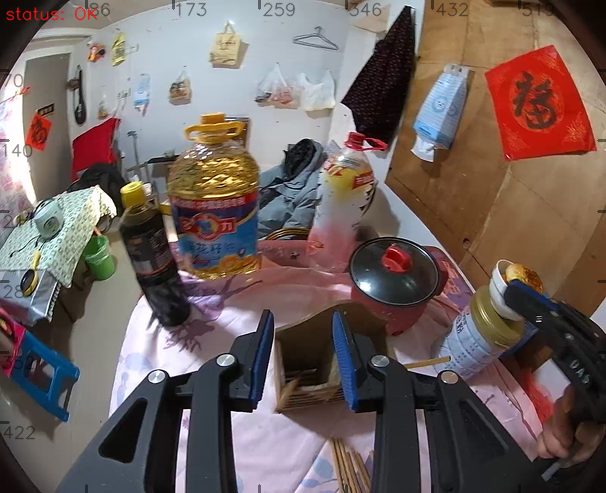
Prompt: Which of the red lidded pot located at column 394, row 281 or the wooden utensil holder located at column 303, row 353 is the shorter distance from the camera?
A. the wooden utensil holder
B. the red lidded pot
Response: A. the wooden utensil holder

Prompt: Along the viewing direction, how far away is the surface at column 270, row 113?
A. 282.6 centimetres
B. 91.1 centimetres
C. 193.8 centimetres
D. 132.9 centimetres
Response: C. 193.8 centimetres

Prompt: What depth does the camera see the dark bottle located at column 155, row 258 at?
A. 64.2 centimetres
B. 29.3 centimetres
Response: B. 29.3 centimetres

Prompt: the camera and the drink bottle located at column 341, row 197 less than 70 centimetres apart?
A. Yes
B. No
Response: A. Yes

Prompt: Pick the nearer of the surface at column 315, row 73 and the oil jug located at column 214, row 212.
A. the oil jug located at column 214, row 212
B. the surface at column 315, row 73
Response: A. the oil jug located at column 214, row 212

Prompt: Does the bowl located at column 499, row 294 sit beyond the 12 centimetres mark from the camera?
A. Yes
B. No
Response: A. Yes

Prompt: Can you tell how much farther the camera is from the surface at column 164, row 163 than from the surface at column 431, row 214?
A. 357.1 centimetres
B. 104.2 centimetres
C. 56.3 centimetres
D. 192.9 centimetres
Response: B. 104.2 centimetres

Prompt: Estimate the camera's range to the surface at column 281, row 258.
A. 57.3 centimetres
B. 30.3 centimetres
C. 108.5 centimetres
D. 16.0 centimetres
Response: A. 57.3 centimetres

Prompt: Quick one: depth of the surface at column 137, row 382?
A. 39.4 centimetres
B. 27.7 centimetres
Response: B. 27.7 centimetres

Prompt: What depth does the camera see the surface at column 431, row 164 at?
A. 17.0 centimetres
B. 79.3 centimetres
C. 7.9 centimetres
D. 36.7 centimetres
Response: B. 79.3 centimetres

